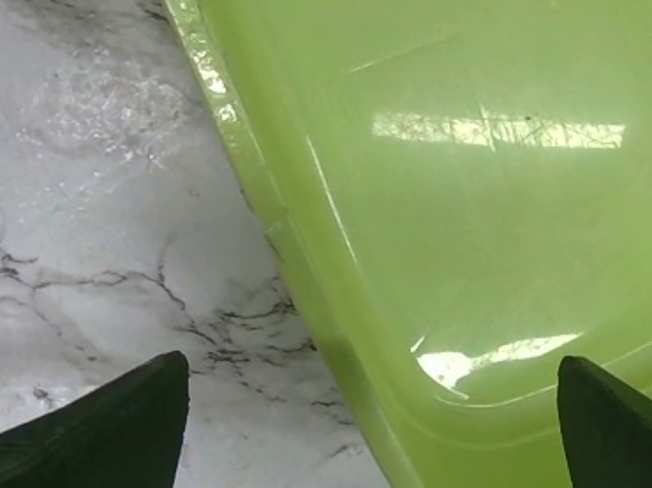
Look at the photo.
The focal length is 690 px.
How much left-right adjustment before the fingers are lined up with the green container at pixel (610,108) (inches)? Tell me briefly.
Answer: I'd say 3.6 inches to the right.
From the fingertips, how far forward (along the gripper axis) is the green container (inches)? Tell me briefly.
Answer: Estimated 6.1 inches.
